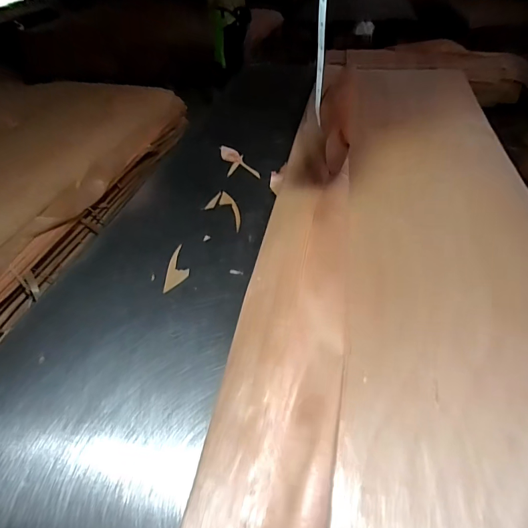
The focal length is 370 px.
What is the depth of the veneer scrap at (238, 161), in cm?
135.2
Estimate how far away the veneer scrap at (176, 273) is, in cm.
92.6
